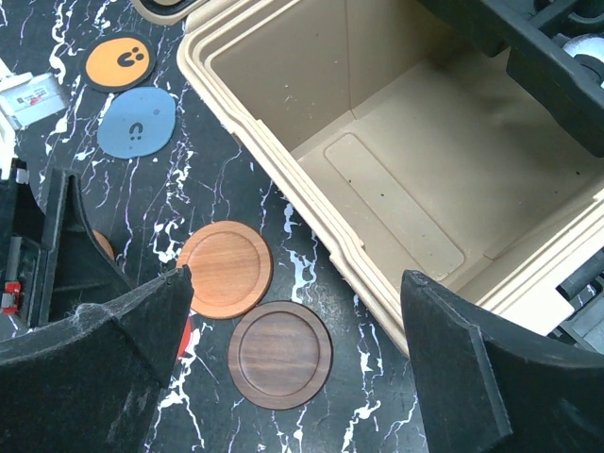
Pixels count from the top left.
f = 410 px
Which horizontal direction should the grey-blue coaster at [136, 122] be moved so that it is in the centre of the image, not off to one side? Right
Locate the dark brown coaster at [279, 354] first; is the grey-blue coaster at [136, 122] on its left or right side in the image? Left
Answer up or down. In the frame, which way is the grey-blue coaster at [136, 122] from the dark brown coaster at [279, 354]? Up
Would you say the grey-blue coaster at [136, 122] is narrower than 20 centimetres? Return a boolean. True
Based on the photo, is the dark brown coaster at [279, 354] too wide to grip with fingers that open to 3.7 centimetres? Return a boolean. True
